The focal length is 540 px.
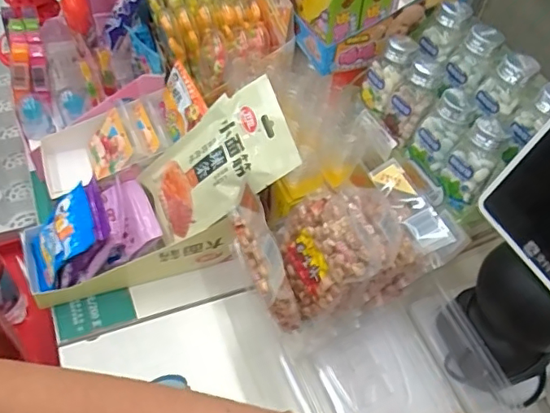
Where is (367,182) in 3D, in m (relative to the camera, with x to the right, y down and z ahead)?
(0.083, -0.022, 0.483)

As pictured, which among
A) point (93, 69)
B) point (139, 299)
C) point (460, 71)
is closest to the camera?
point (460, 71)

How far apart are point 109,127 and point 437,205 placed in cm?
35.4

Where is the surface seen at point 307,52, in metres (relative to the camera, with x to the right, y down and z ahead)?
(0.035, -0.162, 0.561)

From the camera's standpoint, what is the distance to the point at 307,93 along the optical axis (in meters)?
0.57

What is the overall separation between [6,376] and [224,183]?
0.28 meters

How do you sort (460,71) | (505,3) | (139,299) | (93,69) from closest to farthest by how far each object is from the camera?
(460,71) < (139,299) < (93,69) < (505,3)

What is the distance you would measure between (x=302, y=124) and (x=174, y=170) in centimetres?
13.7

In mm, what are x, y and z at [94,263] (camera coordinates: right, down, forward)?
(-178, 56, 528)

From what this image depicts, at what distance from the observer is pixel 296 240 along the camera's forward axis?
0.48 metres

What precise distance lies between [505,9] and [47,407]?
1539mm

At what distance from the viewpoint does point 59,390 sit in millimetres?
256

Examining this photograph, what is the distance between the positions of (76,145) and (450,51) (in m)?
0.42

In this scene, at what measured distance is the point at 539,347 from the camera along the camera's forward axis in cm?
43.9

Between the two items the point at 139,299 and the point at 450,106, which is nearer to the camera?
the point at 450,106

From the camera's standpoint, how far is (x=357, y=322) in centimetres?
52.8

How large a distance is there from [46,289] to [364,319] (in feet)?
1.03

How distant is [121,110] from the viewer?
23.47 inches

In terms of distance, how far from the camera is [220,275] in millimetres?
582

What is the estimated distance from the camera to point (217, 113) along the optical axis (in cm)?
51.9

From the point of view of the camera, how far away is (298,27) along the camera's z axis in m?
0.57

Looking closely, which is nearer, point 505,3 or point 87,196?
point 87,196

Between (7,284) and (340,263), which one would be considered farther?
(7,284)
